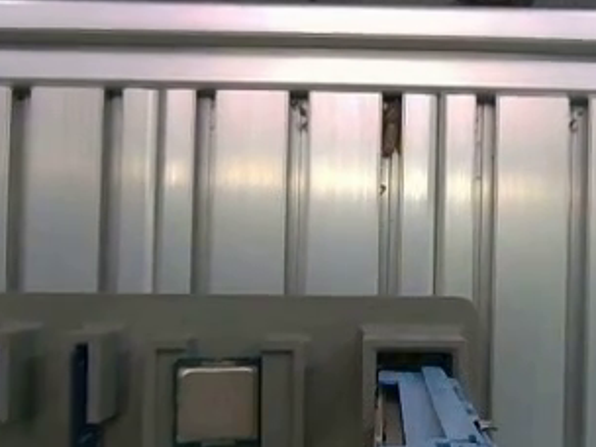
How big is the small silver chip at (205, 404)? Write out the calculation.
Real span ≈ 3.2 cm
Opposite edges: (175, 404), (257, 404)
Span in the image = 257 - 175 = 82 px
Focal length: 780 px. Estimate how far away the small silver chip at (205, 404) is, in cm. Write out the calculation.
Distance from the camera = focal length · real span / span in the image = 780 · 3.2 / 82 = 30.4 cm
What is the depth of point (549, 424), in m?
0.329
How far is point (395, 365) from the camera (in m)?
0.287
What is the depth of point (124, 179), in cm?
33.2
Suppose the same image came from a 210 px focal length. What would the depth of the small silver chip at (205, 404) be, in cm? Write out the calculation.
Distance from the camera = focal length · real span / span in the image = 210 · 3.2 / 82 = 8.2 cm
